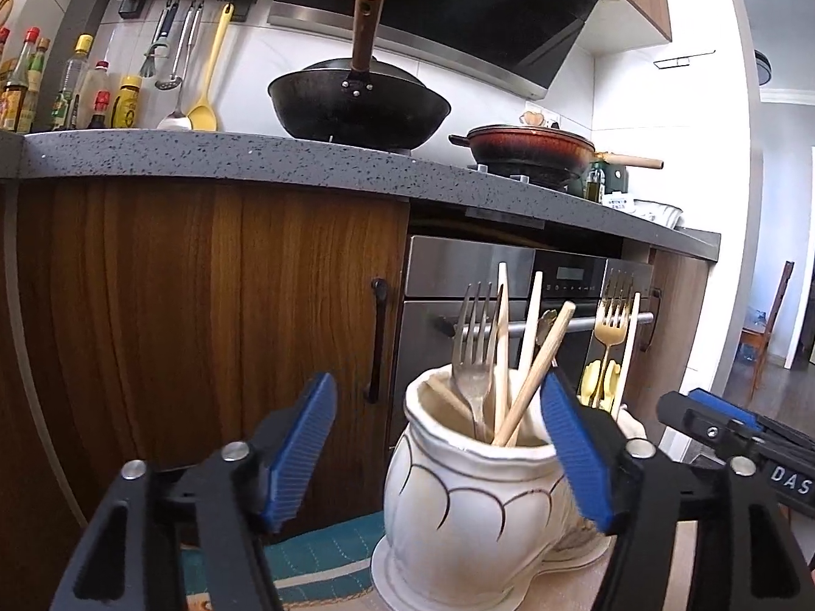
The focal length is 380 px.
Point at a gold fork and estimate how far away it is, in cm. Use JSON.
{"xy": [613, 311], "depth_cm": 28.1}
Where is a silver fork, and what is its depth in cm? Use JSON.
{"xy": [474, 350], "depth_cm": 19.2}
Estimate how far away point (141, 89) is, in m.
0.581
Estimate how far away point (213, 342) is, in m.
0.341
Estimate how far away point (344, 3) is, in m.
0.726
